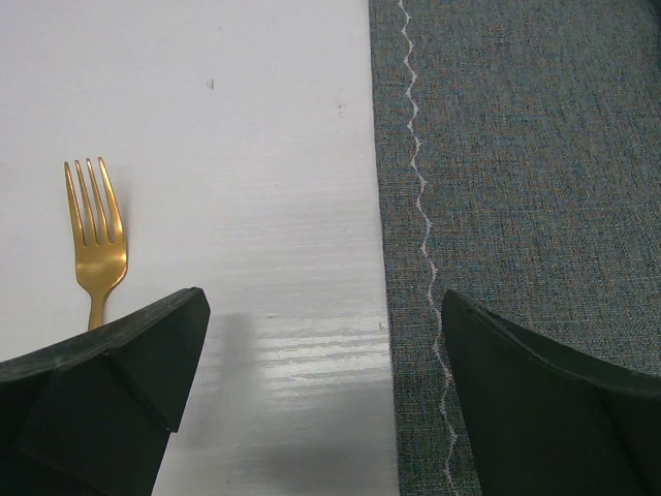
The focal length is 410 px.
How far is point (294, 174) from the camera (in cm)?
21.1
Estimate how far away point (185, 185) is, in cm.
21.2
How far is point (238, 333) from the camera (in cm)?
18.5
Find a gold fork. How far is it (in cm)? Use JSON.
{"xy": [101, 255], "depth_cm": 19.5}
